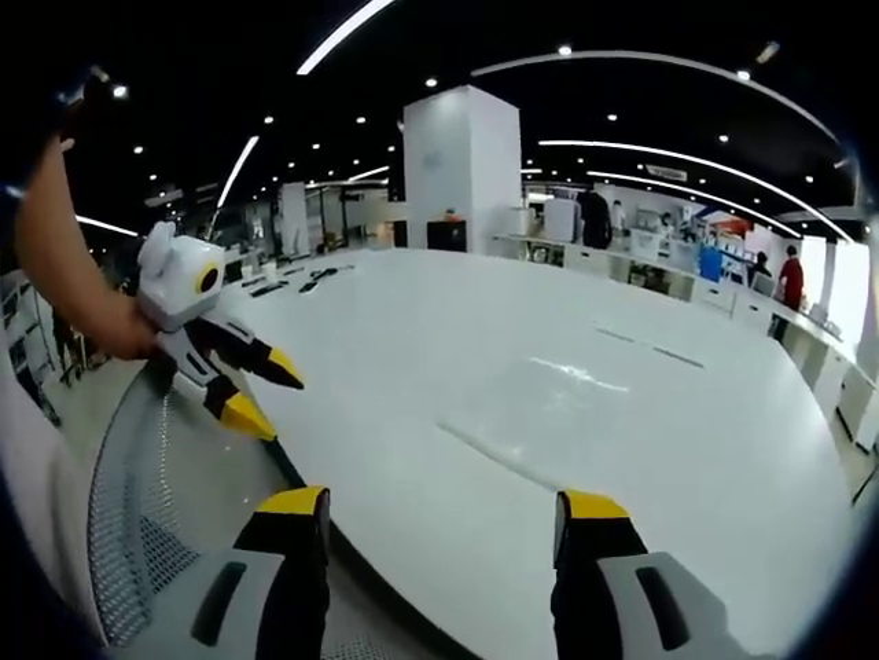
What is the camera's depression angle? 23°
